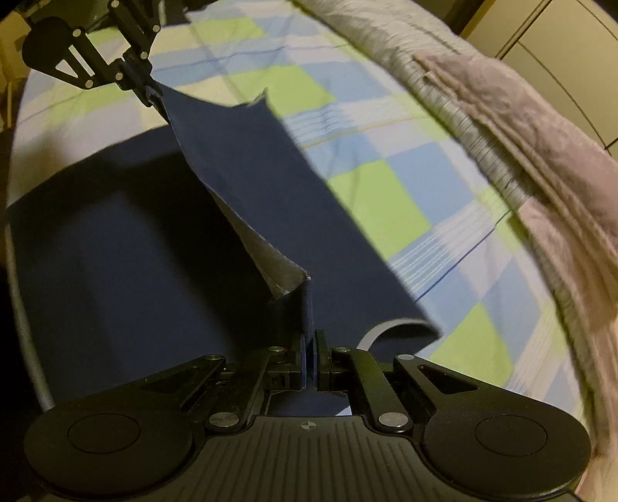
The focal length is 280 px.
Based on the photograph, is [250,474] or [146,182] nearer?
[250,474]

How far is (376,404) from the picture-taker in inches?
2.43

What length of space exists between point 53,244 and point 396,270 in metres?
0.466

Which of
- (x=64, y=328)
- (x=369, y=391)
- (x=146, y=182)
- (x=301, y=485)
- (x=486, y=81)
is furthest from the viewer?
(x=486, y=81)

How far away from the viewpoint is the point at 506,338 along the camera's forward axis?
0.406 metres

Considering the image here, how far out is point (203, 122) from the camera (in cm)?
37.6

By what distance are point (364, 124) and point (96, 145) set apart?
1.510 ft

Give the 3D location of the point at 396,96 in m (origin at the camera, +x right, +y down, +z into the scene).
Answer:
(0.215, -0.383, 0.560)

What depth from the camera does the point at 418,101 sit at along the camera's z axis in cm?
57.5

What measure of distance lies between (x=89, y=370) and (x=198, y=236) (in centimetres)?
20.5

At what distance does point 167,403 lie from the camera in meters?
0.060

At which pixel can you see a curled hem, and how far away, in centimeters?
(389, 324), 35.9 centimeters

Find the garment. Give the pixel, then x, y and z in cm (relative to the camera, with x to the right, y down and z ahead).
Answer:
[270, 185], at (-4.2, -10.7, 38.5)

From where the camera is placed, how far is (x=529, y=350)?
41.2cm

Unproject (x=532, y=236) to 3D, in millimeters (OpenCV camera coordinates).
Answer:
(502, -61, 488)

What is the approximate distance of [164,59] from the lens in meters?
0.430

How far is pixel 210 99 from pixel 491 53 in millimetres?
1854

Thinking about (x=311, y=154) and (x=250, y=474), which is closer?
(x=250, y=474)

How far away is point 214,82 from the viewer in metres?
0.434
